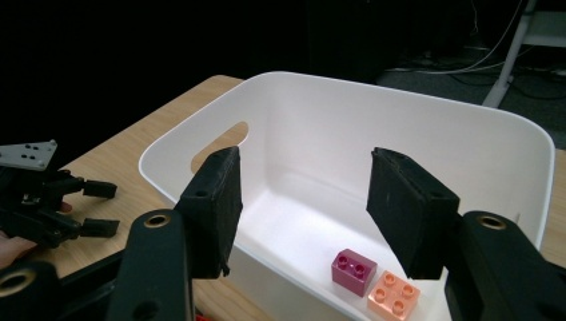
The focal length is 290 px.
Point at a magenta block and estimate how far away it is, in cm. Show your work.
Position in the image: (354, 269)
Endpoints: (333, 261), (370, 280)
Span in the image = sqrt((370 - 333)^2 + (280 - 261)^2) = 42 px
Actual span ≈ 3.4 cm
Distance from the camera = focal length * actual span / span in the image = 290 * 3.4 / 42 = 23.5 cm
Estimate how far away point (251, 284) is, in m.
0.213
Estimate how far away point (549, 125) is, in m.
1.295
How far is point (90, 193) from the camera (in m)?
0.412
